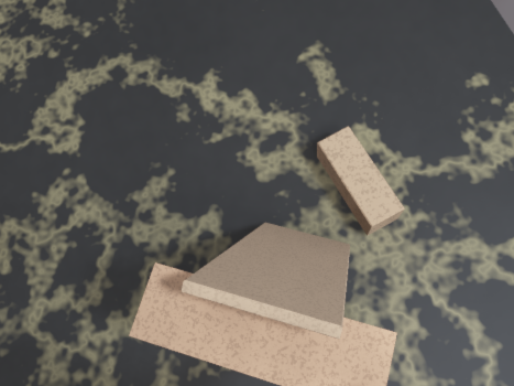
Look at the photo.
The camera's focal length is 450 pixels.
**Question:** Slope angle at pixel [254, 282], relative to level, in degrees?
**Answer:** ~66 deg

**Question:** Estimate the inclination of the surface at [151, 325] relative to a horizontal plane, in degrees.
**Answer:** ~0 deg

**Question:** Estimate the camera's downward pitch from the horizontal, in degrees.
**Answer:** ~70 deg

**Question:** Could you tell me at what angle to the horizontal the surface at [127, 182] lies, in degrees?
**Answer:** ~0 deg

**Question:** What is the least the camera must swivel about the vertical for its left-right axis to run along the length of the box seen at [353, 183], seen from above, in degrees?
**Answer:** ~62 deg

